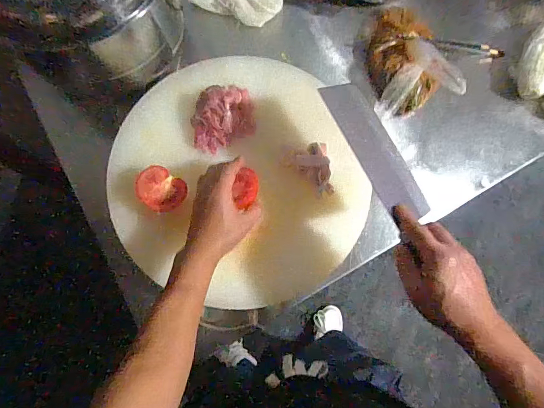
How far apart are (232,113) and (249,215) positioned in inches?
6.95

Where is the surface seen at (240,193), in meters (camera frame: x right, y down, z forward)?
(-0.043, -0.014, 0.502)

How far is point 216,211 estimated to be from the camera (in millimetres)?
472

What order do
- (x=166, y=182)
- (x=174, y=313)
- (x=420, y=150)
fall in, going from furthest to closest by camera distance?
(x=420, y=150), (x=166, y=182), (x=174, y=313)

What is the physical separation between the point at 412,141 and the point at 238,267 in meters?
0.38

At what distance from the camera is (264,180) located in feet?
1.94

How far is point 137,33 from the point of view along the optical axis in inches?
22.54

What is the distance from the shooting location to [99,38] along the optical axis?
52.6 cm

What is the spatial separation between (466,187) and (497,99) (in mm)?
196

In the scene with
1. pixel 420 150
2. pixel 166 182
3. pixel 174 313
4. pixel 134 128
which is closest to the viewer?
pixel 174 313

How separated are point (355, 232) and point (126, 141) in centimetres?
39.0

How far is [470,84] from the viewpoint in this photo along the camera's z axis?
0.69 meters

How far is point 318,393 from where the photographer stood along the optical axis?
490 millimetres

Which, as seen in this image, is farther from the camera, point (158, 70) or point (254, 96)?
point (158, 70)

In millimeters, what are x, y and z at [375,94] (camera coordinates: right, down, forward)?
(191, -202, 673)

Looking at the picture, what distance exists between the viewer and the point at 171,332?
0.39 metres

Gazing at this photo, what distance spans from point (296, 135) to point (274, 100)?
0.218 feet

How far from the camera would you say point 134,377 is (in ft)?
1.13

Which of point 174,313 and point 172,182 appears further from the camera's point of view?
point 172,182

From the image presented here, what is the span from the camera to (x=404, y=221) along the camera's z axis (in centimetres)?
42.5

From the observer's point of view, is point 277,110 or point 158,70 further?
point 158,70

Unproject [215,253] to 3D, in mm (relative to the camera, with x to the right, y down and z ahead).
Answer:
(-71, 62, 456)

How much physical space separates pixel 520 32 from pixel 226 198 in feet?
2.47
